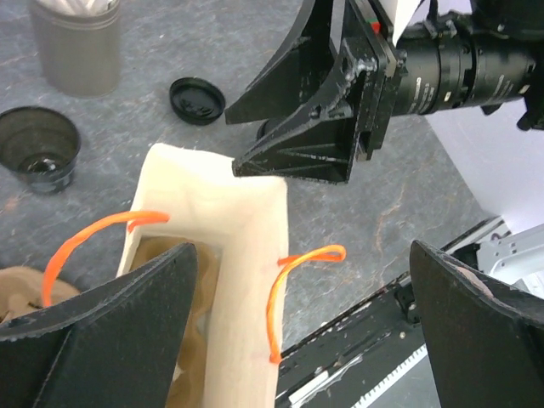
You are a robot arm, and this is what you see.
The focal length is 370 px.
Which lies at the greater depth: the spot at [48, 311] or the spot at [521, 177]?
(A) the spot at [48, 311] (B) the spot at [521, 177]
B
Range to the spot at [138, 325]?
(A) 5.4 cm (B) 10.0 cm
B
I'm trying to tell which is farther from the camera, the spot at [512, 237] or the spot at [291, 158].
(A) the spot at [291, 158] (B) the spot at [512, 237]
B
How far away does the spot at [199, 77] sit from the point where this was shot?
(A) 123.2 cm (B) 66.3 cm
B
